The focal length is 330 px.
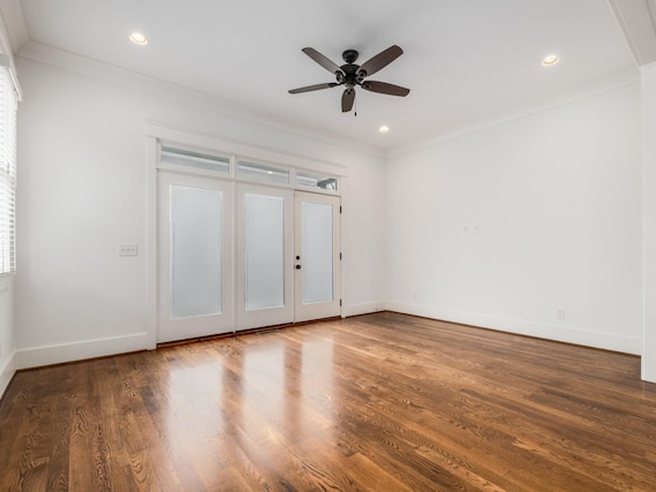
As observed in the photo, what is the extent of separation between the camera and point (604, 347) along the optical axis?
12.0ft

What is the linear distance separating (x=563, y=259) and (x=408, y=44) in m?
3.14

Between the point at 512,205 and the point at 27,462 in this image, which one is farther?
the point at 512,205

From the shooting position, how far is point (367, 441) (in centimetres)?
195

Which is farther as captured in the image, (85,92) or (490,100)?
(490,100)

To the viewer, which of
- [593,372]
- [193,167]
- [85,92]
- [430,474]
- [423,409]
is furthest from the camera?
[193,167]

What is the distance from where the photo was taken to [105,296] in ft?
11.9

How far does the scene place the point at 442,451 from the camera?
1.85 meters

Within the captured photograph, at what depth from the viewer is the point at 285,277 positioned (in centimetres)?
506

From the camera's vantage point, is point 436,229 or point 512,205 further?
point 436,229

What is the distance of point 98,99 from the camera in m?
3.63

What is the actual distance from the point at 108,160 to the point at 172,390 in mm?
2581

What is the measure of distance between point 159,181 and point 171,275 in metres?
1.15

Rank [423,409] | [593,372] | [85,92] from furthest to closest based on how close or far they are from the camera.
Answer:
1. [85,92]
2. [593,372]
3. [423,409]

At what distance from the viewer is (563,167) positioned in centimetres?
404

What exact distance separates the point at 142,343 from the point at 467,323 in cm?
442

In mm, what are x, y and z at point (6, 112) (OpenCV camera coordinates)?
(-2637, -1099, 2764)

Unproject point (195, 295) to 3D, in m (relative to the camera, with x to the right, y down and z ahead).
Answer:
(-1.69, 0.63, 4.25)

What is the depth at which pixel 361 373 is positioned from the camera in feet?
10.0

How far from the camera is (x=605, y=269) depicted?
3.70m

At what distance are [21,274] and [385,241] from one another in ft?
16.9

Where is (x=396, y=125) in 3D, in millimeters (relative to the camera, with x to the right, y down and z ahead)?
(1080, -1909, 5150)

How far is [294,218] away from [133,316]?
2.51 metres
